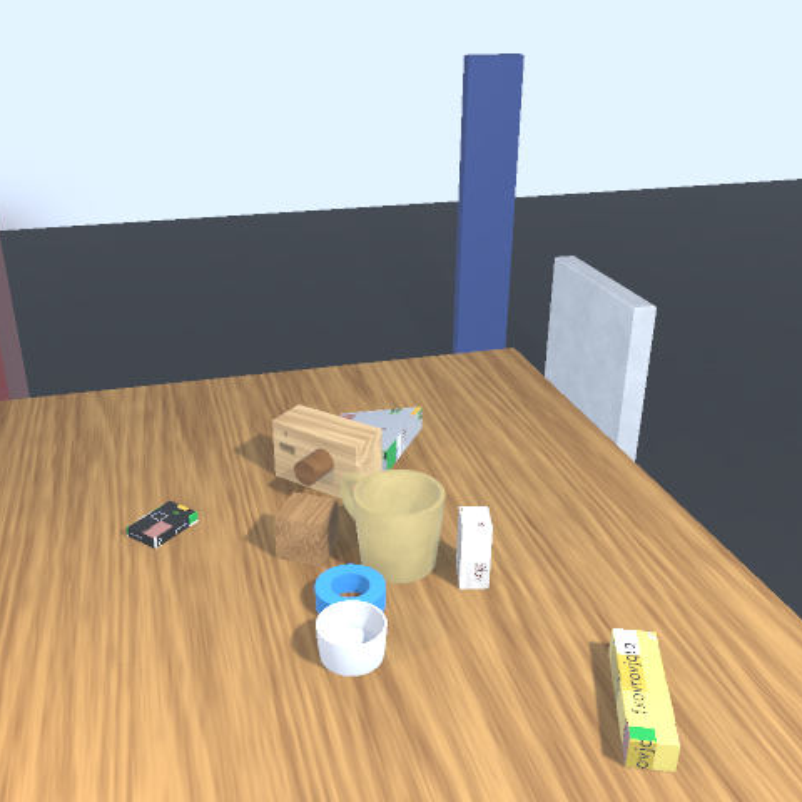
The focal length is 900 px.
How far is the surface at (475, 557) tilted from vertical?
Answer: 0°
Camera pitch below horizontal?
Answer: 26°
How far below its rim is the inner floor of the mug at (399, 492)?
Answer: 67 mm
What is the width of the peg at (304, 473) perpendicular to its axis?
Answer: 26 mm
